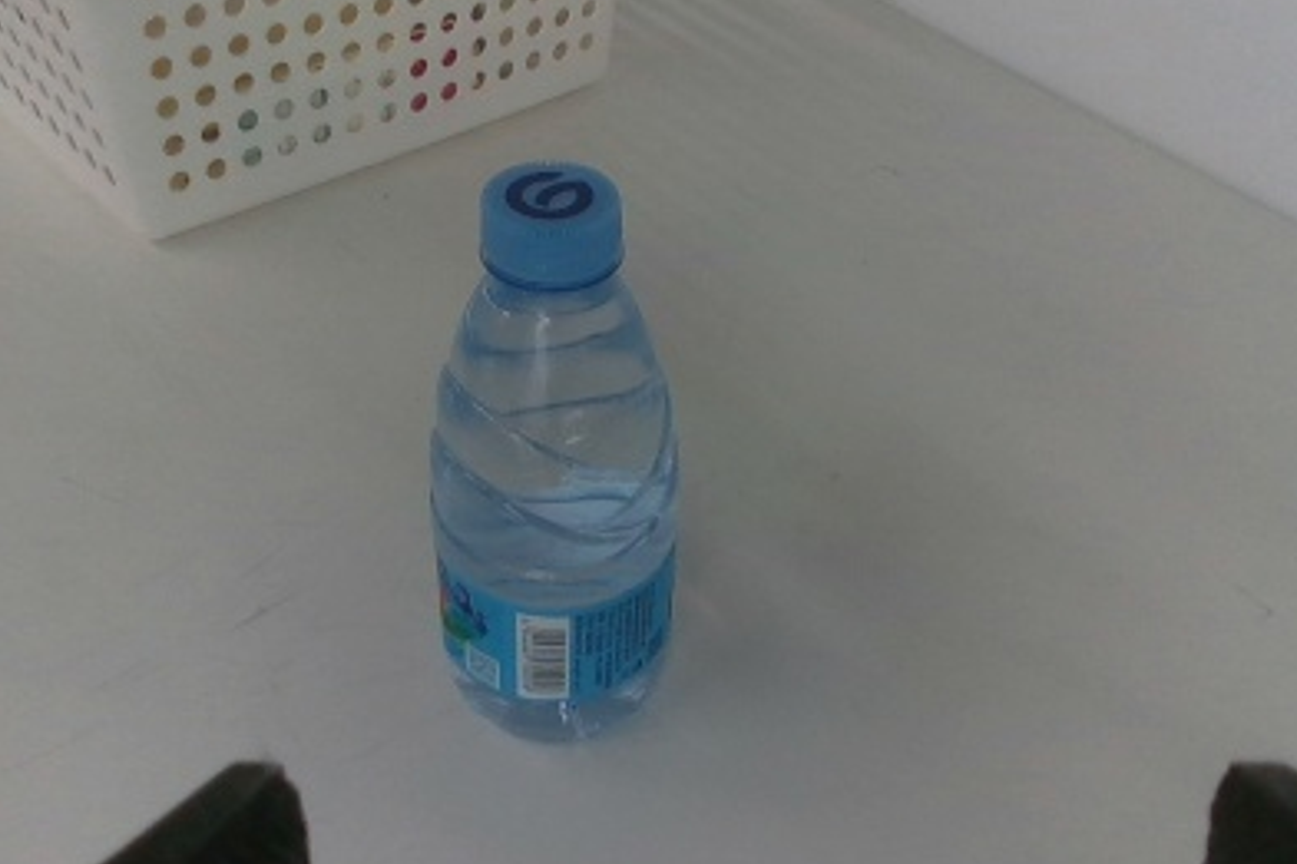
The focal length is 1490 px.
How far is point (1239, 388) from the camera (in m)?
0.555
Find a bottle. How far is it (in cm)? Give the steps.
Location: (560, 465)
Edge pixels: (431, 446), (676, 446)
Span in the image = 676 - 431 = 245 px
Actual span ≈ 5.9 cm
Distance from the camera = focal length * actual span / span in the image = 1490 * 5.9 / 245 = 35.9 cm
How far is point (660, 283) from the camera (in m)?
0.580
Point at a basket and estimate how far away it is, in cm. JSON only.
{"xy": [272, 18], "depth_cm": 55.1}
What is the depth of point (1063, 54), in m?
0.694
